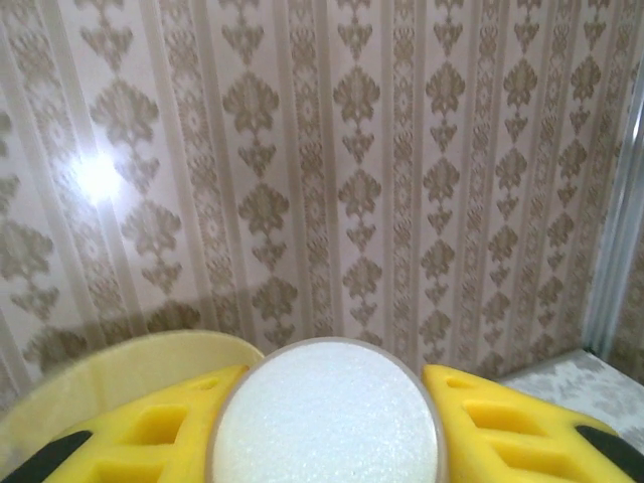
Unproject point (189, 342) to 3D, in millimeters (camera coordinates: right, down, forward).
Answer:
(-171, 126, 492)

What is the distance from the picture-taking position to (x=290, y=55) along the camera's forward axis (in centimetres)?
47.2

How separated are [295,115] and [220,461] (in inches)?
18.70

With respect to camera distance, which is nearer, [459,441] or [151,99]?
[459,441]

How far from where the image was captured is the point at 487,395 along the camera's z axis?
74mm

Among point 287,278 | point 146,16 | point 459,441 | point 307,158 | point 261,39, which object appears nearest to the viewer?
point 459,441

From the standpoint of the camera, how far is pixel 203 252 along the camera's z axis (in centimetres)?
51.3

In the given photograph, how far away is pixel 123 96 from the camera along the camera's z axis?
16.68 inches

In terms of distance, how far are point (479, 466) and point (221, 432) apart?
44 millimetres

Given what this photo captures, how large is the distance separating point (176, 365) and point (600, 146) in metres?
0.801

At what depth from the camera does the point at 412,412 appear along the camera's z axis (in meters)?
0.068

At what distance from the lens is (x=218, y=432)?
0.072 m

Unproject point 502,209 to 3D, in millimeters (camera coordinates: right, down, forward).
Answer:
(308, -56, 678)

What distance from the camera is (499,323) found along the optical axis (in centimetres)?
77.4

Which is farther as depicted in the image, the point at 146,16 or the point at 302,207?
the point at 302,207

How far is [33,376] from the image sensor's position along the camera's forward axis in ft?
1.591

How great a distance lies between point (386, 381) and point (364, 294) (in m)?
0.564
